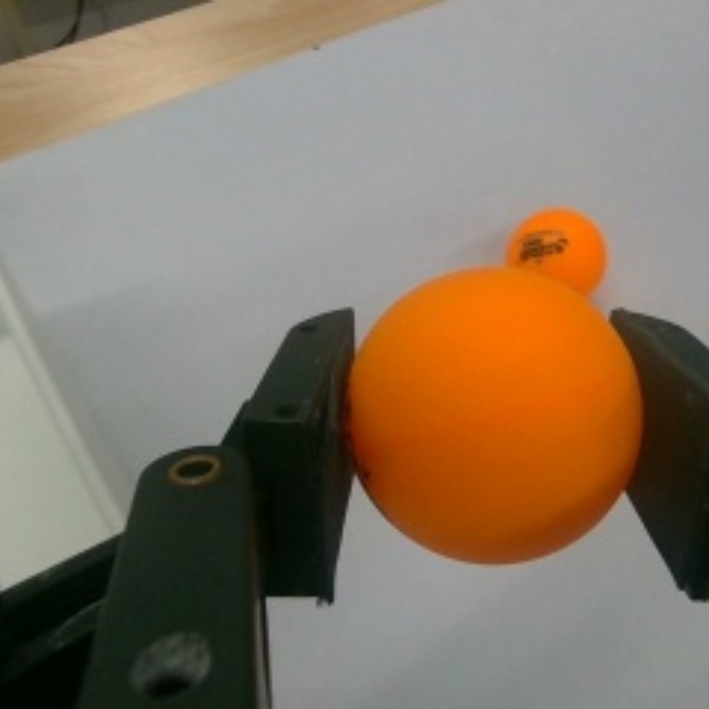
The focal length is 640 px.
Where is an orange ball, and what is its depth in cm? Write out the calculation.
Pixel: (556, 246)
Endpoints: (517, 228), (605, 262)
Size in the image = sqrt((605 - 517)**2 + (262 - 228)**2) = 94 px
Real size ~ 3.6 cm
Distance = focal length * real size / size in the image = 640 * 3.6 / 94 = 24.5 cm
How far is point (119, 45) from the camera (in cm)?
37.8
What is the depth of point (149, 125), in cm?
31.5
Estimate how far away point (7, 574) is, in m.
0.198
